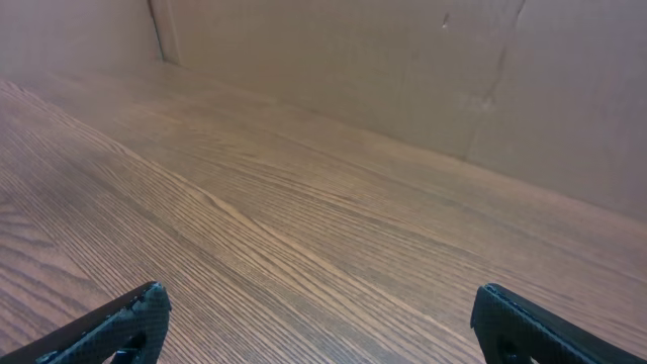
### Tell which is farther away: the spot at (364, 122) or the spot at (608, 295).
Probably the spot at (364, 122).

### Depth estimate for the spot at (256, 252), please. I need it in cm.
About 34.9cm.

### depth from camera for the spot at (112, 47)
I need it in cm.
Close to 91.5cm.

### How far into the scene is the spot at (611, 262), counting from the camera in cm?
Looks like 39.4cm.

